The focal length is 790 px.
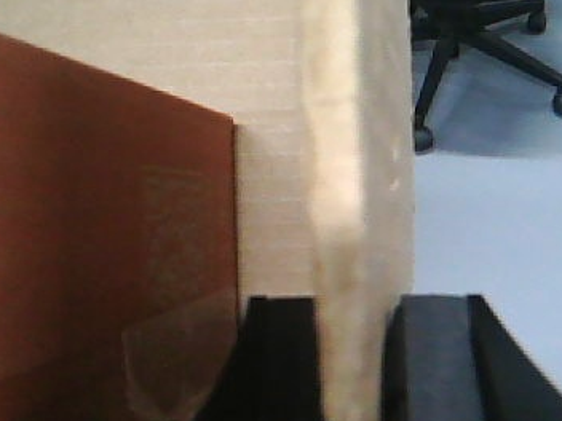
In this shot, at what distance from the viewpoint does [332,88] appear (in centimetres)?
8.7

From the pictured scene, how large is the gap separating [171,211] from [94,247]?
0.130 ft

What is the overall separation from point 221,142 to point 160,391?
3.26 inches

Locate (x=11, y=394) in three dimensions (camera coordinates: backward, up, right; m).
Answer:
(-0.151, -0.033, -0.048)

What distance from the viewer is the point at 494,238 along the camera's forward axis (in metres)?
1.359

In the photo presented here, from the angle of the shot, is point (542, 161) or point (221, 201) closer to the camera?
point (221, 201)

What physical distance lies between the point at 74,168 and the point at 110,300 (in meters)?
0.034

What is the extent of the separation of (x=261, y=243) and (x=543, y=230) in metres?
1.176

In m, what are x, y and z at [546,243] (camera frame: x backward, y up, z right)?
(-1.340, -0.058, 0.458)

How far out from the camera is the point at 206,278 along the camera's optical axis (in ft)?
0.794

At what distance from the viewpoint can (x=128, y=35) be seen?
28.9cm

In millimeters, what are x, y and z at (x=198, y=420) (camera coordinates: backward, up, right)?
(-88, -22, -9)

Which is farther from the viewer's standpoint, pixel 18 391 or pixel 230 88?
pixel 230 88

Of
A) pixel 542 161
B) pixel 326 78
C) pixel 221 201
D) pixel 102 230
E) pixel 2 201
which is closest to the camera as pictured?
pixel 326 78

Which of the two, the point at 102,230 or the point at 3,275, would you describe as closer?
the point at 3,275

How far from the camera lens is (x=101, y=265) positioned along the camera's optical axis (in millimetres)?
182

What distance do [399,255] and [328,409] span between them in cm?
4.1

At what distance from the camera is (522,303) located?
1.286m

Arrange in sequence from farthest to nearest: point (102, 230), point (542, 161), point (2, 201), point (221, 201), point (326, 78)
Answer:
1. point (542, 161)
2. point (221, 201)
3. point (102, 230)
4. point (2, 201)
5. point (326, 78)

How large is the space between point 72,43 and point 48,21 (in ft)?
0.044

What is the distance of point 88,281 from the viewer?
0.579 ft

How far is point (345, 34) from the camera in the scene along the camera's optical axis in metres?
0.087

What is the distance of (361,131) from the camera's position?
8.7cm
